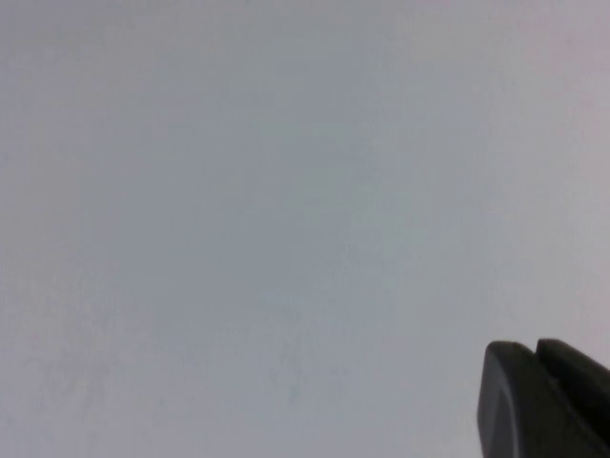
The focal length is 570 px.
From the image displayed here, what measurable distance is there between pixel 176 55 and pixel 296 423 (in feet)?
1.00

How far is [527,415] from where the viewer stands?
83mm

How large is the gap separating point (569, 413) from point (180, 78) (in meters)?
0.43

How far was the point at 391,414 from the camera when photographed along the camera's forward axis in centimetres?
44.7

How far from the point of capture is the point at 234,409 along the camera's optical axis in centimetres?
44.7

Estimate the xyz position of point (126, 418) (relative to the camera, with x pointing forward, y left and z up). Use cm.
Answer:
(44.8, 13.5, -14.0)

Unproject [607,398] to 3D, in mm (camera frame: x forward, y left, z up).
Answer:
(87, -46, -24)

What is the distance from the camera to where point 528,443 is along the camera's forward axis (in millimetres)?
76

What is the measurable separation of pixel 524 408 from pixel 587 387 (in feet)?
0.04

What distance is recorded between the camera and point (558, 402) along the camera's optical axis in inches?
3.38

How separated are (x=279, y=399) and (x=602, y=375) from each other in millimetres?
375

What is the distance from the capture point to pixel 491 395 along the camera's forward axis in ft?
0.35

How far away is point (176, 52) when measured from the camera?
1.528ft

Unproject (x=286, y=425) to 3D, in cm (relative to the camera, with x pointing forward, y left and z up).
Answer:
(44.7, 1.2, -14.6)

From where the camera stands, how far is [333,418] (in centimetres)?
44.7

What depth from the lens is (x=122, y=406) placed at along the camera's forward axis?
44.9 centimetres
